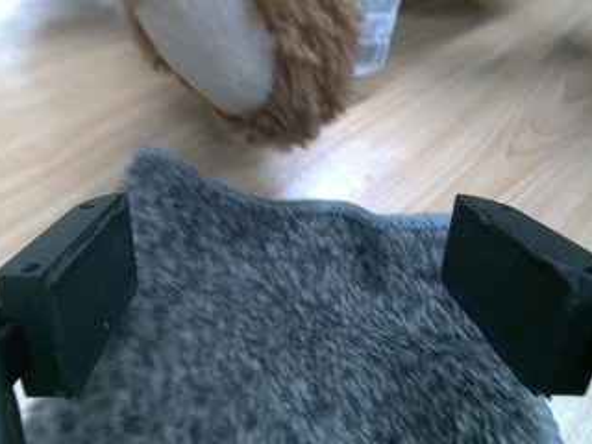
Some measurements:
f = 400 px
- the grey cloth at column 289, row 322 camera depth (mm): 119
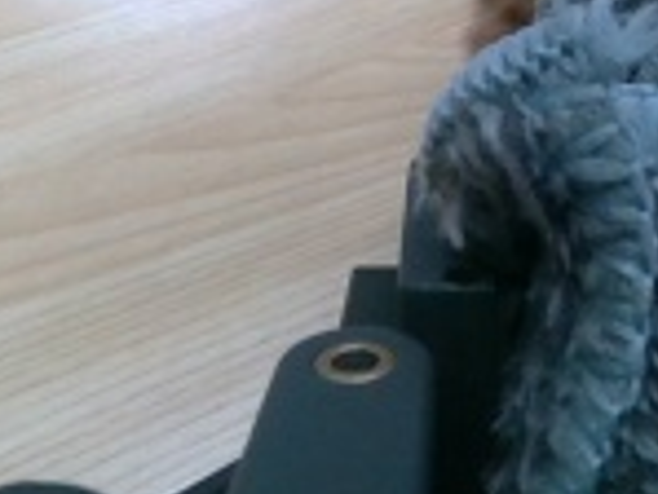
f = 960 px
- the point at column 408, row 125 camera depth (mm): 223
